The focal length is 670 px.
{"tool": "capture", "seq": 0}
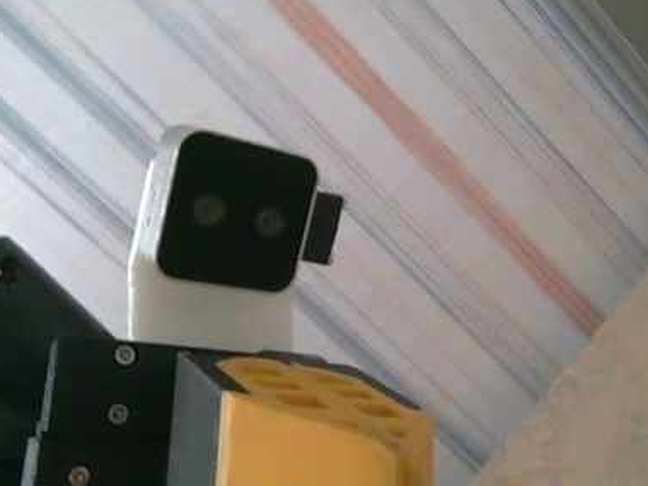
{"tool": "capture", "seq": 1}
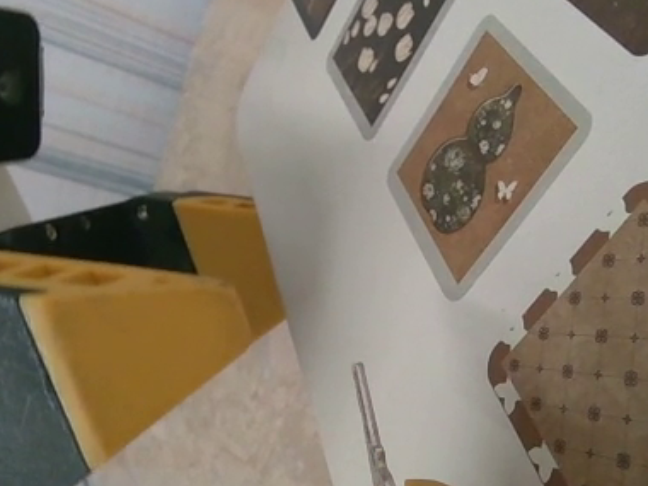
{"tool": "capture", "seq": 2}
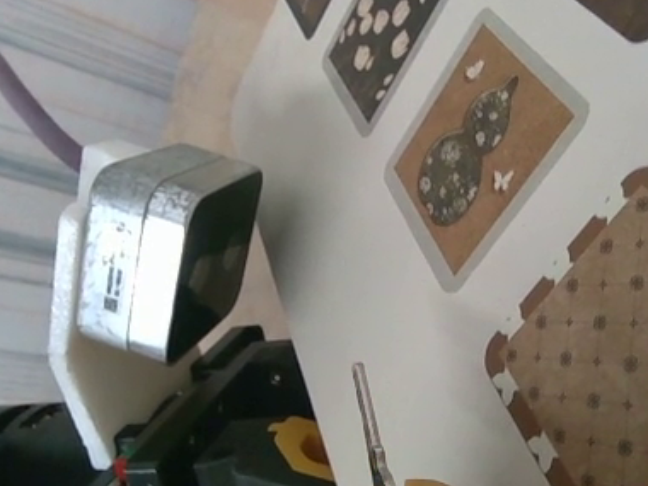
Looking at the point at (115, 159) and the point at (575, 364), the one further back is the point at (115, 159).
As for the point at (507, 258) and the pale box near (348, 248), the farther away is the pale box near (348, 248).
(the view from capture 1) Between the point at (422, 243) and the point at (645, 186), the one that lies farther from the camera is the point at (422, 243).
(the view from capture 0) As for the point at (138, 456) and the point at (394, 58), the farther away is the point at (394, 58).
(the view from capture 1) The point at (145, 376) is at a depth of 5 inches.
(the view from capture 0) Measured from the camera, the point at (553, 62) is 32 inches away.
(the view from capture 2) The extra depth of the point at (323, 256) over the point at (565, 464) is 3 inches.
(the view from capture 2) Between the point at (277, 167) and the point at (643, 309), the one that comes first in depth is the point at (643, 309).
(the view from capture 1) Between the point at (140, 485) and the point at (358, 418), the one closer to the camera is the point at (358, 418).
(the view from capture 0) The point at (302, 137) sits 30 inches from the camera.
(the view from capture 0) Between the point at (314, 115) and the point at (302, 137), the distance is 1 inch.
